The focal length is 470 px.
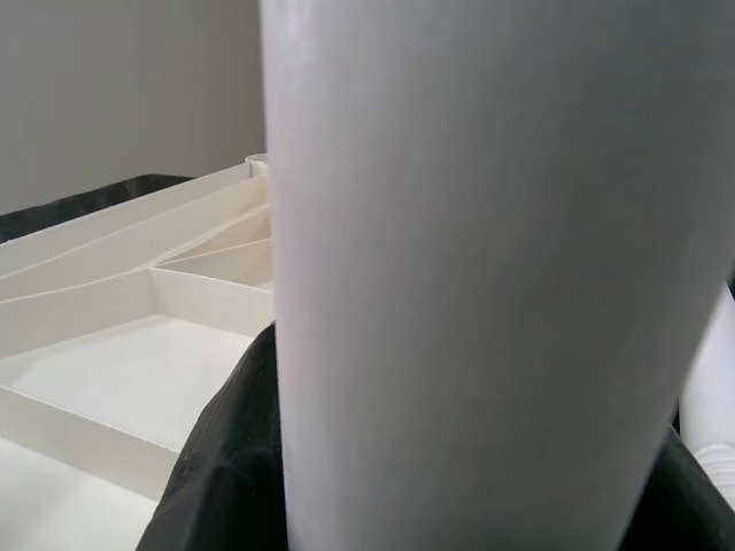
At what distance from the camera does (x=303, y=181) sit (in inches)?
2.02

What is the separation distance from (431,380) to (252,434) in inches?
0.99

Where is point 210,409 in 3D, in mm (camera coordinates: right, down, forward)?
(-23, 20, 67)

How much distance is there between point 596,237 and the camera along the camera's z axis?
44 mm

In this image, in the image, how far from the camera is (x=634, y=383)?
0.171ft

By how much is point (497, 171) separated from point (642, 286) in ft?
0.066

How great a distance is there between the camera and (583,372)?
0.050 meters

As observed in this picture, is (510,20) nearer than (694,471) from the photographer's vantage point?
Yes

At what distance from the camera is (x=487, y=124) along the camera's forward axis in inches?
1.63

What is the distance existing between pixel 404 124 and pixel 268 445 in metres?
0.042

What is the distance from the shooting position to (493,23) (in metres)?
0.039

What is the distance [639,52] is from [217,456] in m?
0.062

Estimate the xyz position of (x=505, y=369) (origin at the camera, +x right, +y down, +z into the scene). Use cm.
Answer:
(1.5, 1.1, 4.9)

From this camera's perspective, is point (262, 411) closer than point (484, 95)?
No

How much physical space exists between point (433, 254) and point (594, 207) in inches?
0.62

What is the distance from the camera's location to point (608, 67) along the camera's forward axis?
0.040 meters

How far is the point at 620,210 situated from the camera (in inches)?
1.72

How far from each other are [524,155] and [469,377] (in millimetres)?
23

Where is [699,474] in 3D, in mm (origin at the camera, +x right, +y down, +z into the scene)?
(46, 28, 63)

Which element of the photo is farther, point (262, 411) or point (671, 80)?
point (262, 411)

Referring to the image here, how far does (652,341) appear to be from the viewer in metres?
0.050
